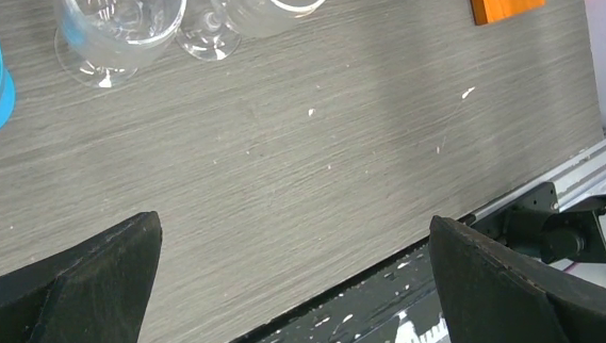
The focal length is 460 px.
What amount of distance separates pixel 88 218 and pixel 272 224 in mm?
171

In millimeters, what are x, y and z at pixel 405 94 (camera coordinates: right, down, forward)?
(120, -91, 541)

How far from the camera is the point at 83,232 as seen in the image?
0.387 meters

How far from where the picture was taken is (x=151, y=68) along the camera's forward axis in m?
0.405

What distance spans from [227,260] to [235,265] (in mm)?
11

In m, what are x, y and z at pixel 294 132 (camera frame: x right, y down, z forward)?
(-0.009, -0.040, 0.475)

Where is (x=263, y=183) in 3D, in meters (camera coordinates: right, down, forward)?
(-0.040, 0.012, 0.463)

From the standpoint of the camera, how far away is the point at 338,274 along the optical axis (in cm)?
51.2

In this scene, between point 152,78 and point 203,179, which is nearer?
point 152,78

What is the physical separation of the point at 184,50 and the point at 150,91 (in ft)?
0.161

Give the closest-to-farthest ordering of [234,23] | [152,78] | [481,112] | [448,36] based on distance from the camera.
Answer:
[234,23] < [152,78] < [448,36] < [481,112]

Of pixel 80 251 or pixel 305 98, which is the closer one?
pixel 80 251

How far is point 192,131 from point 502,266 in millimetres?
363

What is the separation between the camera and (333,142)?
0.499m

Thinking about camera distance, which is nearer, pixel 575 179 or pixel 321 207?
pixel 321 207

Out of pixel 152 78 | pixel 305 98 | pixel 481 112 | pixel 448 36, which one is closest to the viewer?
pixel 152 78

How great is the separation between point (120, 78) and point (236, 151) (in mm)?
123

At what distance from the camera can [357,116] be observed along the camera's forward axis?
0.512m

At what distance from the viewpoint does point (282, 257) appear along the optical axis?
0.478 meters

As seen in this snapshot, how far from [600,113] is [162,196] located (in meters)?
0.694

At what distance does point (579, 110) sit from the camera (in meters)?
0.707

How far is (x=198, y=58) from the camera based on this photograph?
16.68 inches

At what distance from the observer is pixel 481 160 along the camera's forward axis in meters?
0.610
